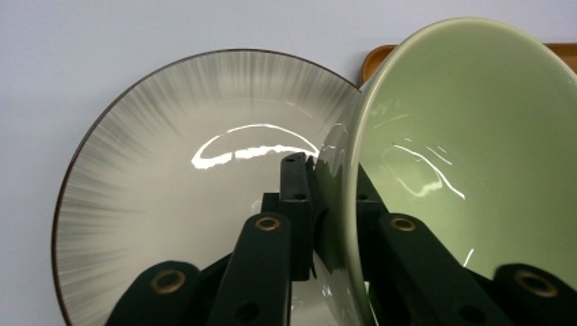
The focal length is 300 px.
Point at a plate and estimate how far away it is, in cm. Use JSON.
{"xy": [174, 167], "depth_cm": 15.9}
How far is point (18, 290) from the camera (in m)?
0.129
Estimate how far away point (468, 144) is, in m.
0.166
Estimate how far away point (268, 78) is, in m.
0.176
